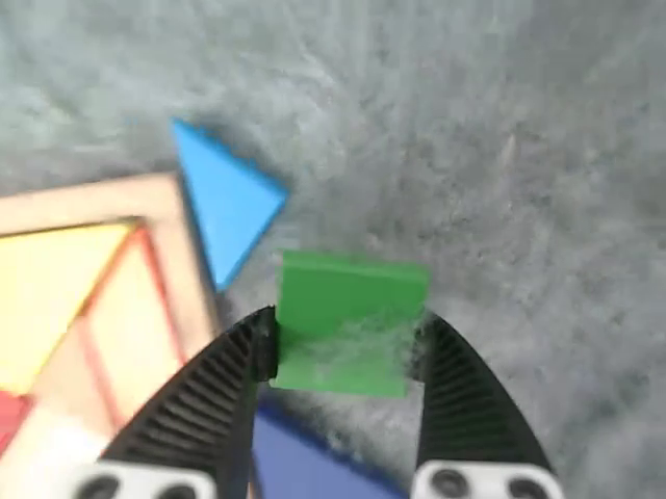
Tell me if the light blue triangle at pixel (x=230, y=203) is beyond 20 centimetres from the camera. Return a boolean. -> false
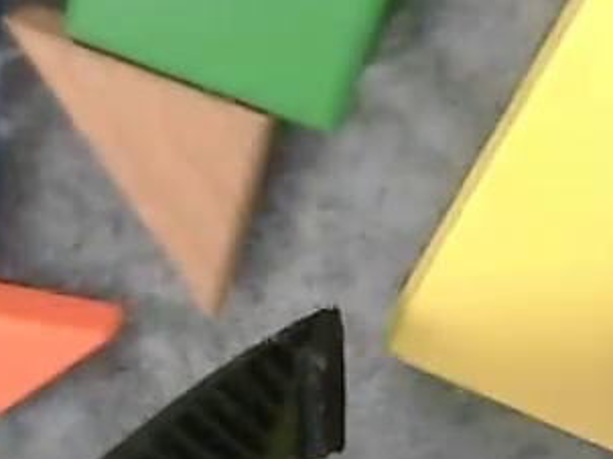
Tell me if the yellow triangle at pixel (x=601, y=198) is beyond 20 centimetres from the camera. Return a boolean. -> false
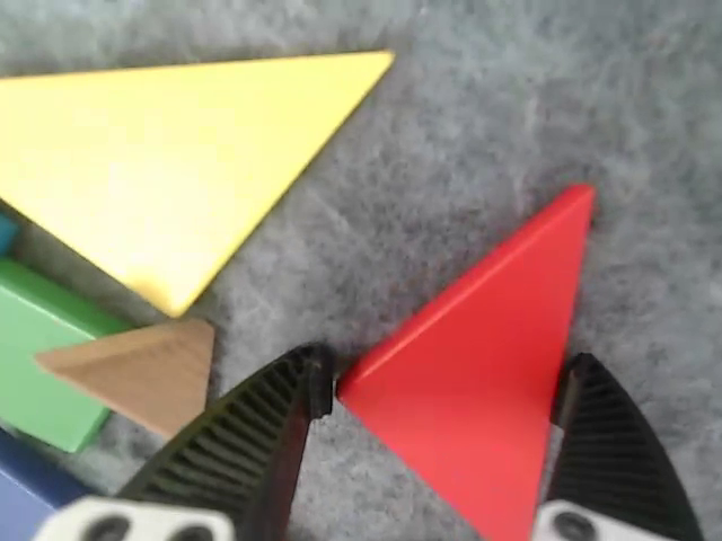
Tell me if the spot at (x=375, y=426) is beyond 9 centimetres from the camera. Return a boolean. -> true
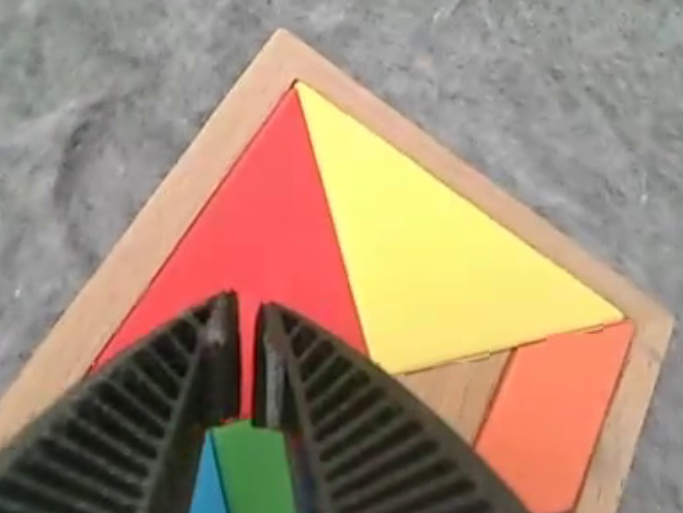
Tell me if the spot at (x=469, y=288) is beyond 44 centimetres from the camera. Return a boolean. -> false
